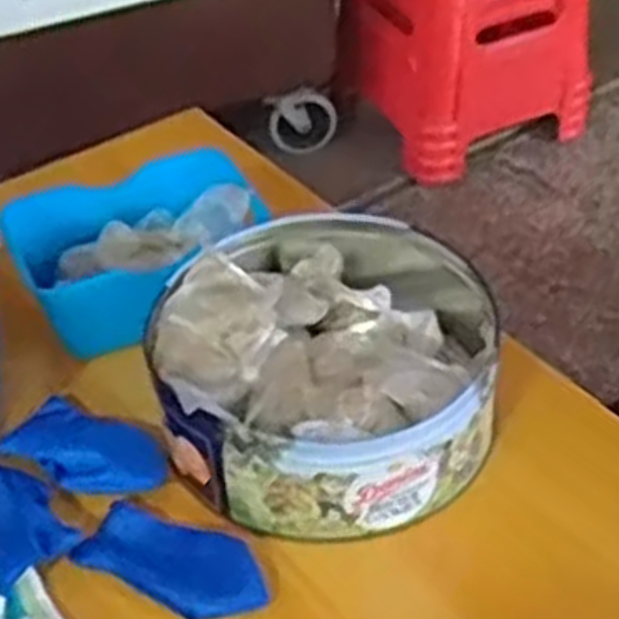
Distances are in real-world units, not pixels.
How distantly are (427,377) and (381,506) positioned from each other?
2.78 inches

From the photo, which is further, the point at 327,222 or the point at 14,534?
the point at 327,222

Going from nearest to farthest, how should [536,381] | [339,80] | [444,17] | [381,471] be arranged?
[381,471] < [536,381] < [444,17] < [339,80]

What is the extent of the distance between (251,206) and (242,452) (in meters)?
0.197

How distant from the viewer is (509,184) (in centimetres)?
163.4

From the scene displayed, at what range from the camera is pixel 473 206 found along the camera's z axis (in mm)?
1613

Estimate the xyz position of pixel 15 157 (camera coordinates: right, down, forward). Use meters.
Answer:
(-0.352, -0.182, 1.436)

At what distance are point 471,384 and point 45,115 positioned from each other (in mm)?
964

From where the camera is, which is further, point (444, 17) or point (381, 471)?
point (444, 17)

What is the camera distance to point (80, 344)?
27.76 inches

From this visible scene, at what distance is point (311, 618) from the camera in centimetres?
57.5

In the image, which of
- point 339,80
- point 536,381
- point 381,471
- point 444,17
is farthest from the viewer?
point 339,80

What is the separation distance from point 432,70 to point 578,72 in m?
0.237

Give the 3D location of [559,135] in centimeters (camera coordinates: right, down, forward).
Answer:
(36.1, -25.0, 169.0)

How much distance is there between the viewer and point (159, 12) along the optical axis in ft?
4.754

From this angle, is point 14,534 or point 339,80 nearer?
point 14,534

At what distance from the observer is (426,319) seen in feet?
2.307

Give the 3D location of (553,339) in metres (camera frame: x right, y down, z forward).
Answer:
(0.291, 0.036, 1.398)

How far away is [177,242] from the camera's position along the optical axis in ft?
2.420

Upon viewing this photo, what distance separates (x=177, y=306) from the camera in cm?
65.6

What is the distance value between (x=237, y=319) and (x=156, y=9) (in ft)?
2.922

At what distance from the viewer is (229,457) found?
1.933ft

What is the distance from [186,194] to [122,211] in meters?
0.043
